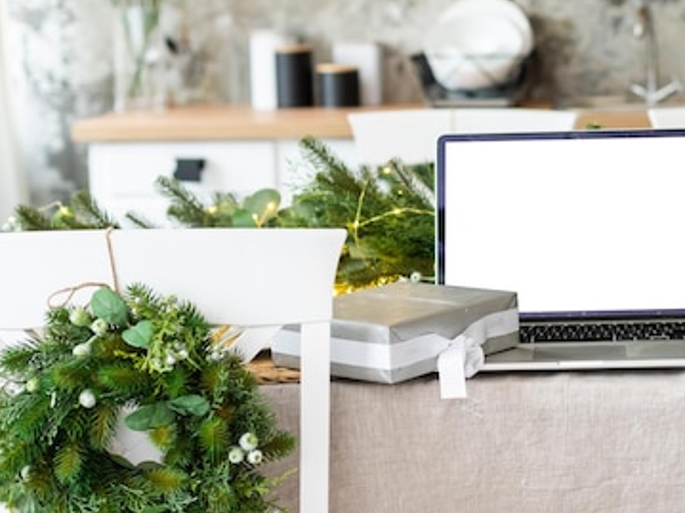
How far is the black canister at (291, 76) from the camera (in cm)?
398.8
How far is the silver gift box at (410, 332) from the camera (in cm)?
166.2
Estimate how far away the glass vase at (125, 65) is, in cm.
403.1
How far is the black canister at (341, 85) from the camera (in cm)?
396.7
